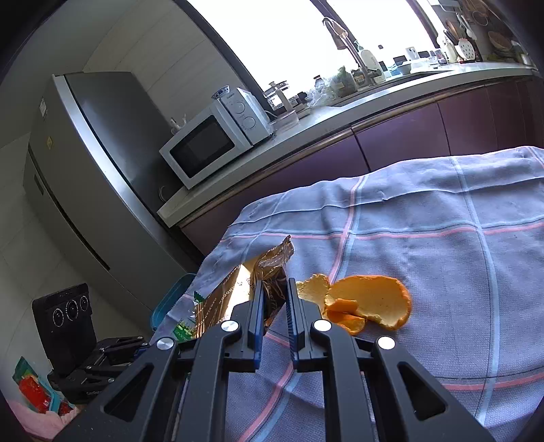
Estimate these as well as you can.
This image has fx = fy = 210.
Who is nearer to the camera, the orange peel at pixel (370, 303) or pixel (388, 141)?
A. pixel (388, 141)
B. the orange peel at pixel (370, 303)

B

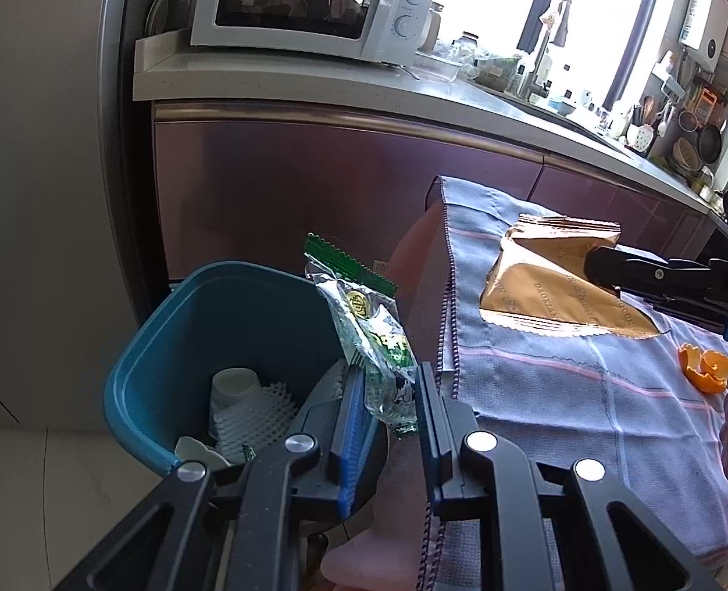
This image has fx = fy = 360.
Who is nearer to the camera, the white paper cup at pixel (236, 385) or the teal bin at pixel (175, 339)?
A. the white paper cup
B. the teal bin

B

